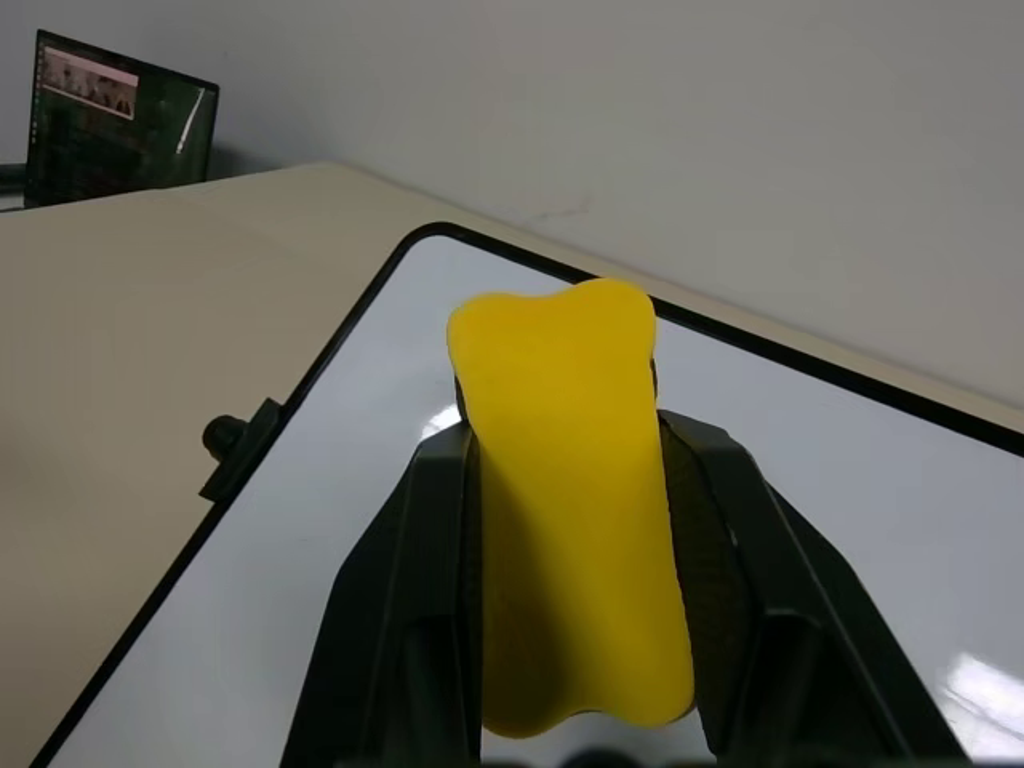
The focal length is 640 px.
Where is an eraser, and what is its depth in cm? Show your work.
Location: (572, 498)
Opposite edges: (550, 295), (590, 710)
Span in pixels = √((590 - 550)² + (710 - 295)²) = 417 px
Real span ≈ 6.3 cm
Distance = focal length × real span / span in pixels = 640 × 6.3 / 417 = 9.7 cm
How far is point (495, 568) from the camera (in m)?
0.090
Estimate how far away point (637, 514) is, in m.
0.091
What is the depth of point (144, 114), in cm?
81.2
